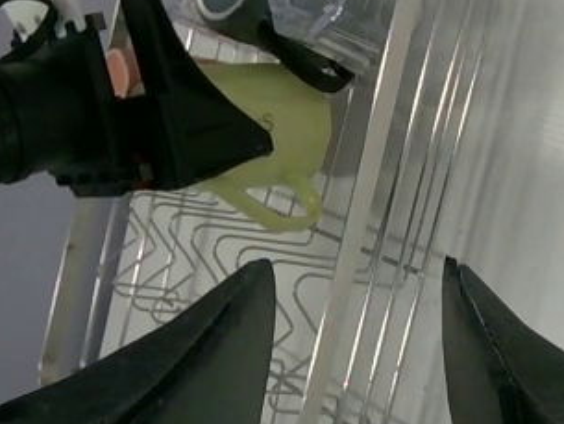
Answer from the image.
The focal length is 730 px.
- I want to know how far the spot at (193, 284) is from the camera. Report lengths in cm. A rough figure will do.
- That's 65 centimeters.
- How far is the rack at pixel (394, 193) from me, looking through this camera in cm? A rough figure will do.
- 48 centimeters, roughly.
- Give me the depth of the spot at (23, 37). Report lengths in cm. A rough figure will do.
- Looks like 36 centimeters.
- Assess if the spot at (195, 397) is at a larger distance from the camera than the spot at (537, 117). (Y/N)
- N.
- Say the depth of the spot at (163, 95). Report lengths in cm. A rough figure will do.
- Depth: 36 centimeters.
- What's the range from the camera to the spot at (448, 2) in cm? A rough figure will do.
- Close to 46 centimeters.
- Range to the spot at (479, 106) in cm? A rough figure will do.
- The camera is 43 centimeters from the spot at (479, 106).
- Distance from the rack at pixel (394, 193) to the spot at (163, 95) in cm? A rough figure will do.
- Close to 18 centimeters.
